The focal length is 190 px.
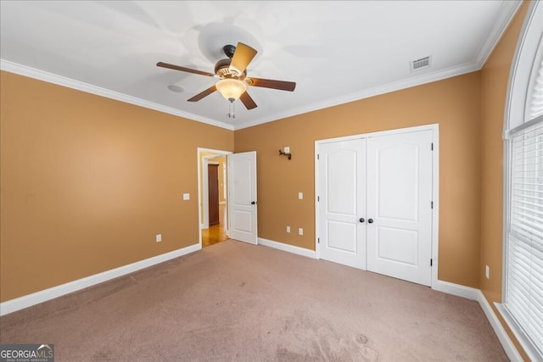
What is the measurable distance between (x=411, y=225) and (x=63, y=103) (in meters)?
4.69

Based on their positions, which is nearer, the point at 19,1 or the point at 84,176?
the point at 19,1

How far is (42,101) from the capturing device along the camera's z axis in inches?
88.4

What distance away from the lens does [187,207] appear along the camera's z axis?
3719 mm

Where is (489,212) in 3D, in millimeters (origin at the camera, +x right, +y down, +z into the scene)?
(2180, 313, 1922)

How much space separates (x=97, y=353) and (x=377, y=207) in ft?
11.0

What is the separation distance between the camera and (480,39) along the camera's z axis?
5.82 feet

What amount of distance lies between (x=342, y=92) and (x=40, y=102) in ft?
12.5

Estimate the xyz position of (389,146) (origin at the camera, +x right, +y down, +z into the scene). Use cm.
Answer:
(163, -48, 268)

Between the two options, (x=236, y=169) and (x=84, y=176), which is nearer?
(x=84, y=176)

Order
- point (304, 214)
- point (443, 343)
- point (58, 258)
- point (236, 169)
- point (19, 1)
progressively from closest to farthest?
1. point (19, 1)
2. point (443, 343)
3. point (58, 258)
4. point (304, 214)
5. point (236, 169)

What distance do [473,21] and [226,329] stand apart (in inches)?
135

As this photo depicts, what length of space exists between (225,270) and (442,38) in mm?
3732

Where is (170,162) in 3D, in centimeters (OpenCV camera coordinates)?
(-181, -34, 347)

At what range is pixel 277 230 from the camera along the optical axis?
3.92 metres

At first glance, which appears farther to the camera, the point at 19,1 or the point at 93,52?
the point at 93,52

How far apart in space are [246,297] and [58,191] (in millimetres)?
2616

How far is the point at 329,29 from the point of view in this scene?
1.64 meters

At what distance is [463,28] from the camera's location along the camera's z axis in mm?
1654

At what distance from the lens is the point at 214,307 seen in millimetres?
2121

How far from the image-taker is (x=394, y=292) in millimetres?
2354

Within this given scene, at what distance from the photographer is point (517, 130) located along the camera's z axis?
1.46 m

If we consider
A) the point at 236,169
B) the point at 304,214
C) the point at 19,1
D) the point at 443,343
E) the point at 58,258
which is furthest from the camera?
the point at 236,169
